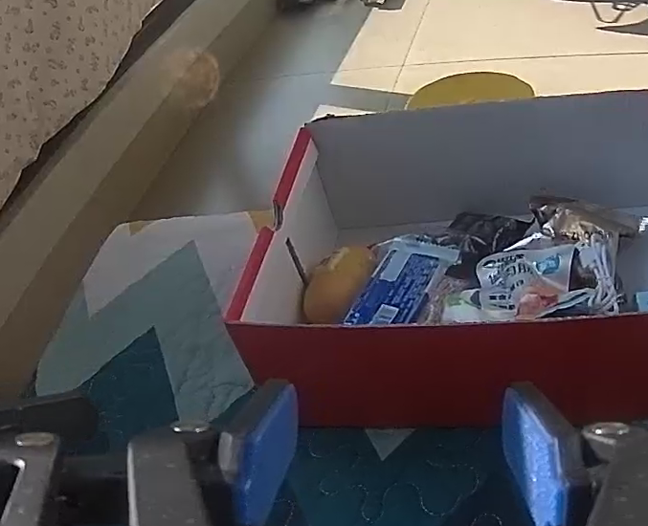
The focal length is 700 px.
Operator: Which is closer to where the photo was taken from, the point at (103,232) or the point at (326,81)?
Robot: point at (103,232)
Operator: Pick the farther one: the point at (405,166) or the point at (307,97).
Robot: point at (307,97)
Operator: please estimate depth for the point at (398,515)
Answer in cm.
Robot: 38.5
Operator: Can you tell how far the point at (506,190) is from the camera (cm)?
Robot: 51.6
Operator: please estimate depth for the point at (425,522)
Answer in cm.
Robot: 37.7
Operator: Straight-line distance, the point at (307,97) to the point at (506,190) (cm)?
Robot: 110.8
